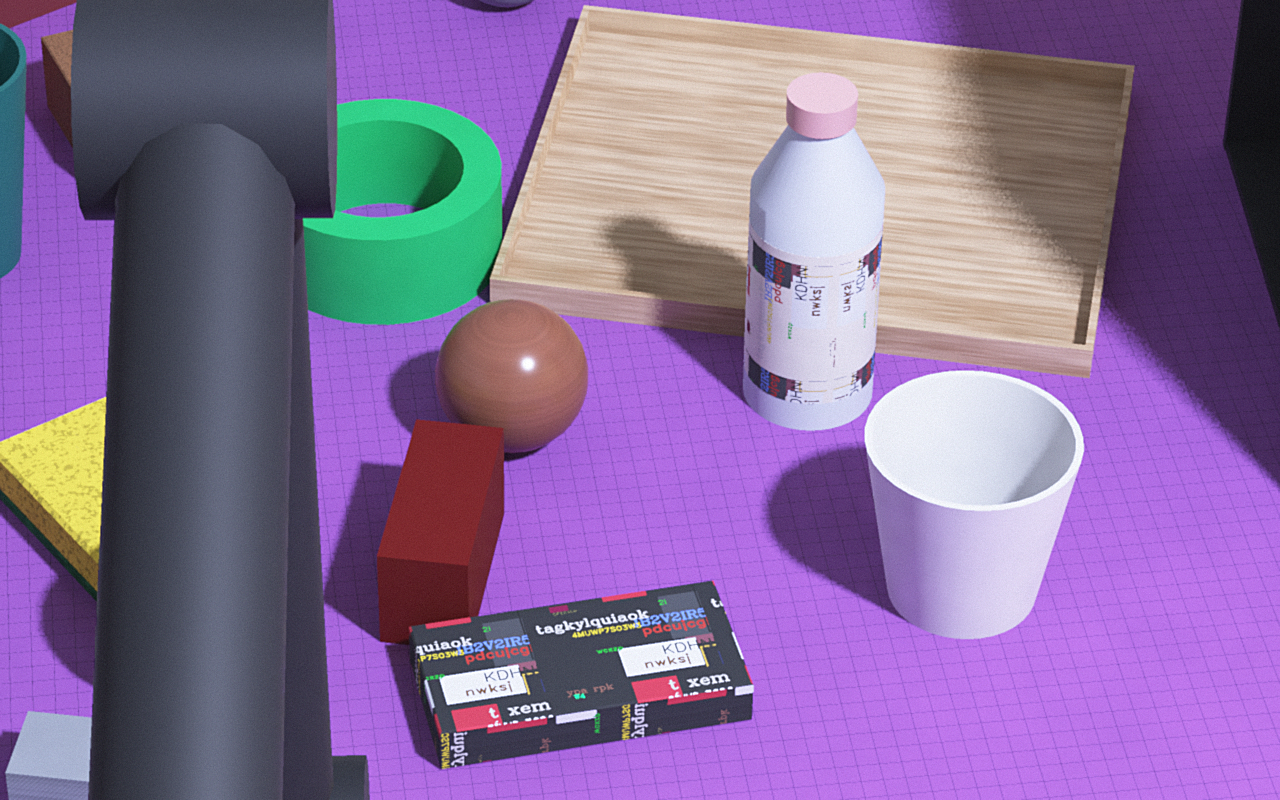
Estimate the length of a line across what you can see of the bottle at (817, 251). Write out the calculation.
True size: about 5.7 cm
Edges: (748, 248), (880, 254)
Size in pixels = sqrt((880 - 748)^2 + (254 - 248)^2) = 132 px
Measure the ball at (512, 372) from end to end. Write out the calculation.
True size: about 6.6 cm
Edges: (446, 336), (580, 409)
Size in pixels = sqrt((580 - 446)^2 + (409 - 336)^2) = 153 px
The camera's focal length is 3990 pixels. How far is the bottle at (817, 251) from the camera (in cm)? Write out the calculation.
Depth = focal length * true size / size in pixels = 3990 * 5.7 / 132 = 172.3 cm
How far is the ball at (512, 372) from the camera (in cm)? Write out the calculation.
Depth = focal length * true size / size in pixels = 3990 * 6.6 / 153 = 172.1 cm
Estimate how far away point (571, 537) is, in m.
1.703
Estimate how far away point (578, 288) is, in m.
1.812
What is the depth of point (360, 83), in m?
1.964
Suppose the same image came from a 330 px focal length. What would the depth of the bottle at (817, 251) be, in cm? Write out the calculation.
Depth = focal length * true size / size in pixels = 330 * 5.7 / 132 = 14.2 cm
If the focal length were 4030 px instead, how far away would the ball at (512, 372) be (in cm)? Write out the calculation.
Depth = focal length * true size / size in pixels = 4030 * 6.6 / 153 = 173.8 cm
